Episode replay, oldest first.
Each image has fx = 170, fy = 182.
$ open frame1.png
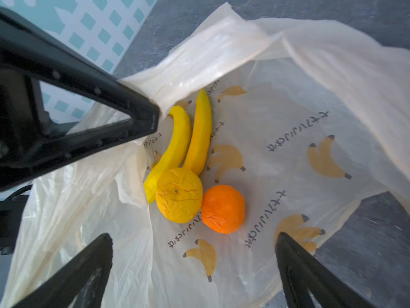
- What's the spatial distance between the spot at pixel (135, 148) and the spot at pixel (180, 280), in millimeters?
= 233
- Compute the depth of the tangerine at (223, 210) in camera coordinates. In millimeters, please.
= 227
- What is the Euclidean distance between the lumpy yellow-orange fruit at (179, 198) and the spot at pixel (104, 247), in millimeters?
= 134
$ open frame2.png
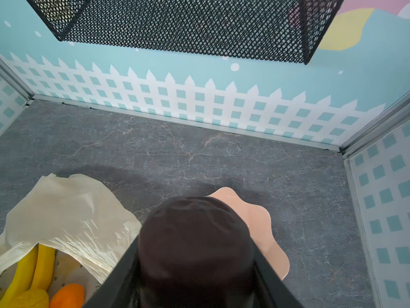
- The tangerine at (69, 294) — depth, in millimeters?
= 341
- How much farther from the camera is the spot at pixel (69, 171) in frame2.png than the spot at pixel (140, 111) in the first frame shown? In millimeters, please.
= 405
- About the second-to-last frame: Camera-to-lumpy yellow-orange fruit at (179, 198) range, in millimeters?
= 219
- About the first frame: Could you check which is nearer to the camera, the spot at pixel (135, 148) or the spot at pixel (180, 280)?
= spot at pixel (135, 148)
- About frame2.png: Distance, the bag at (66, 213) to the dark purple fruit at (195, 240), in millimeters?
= 352
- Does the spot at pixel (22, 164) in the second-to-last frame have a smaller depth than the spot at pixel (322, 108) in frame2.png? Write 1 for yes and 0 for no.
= 1
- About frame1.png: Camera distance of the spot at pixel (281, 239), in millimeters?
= 94
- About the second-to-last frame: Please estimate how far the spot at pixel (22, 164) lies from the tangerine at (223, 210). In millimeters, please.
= 198
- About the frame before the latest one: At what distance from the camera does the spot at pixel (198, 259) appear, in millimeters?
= 253
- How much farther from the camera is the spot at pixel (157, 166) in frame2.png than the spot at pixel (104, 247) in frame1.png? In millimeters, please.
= 432
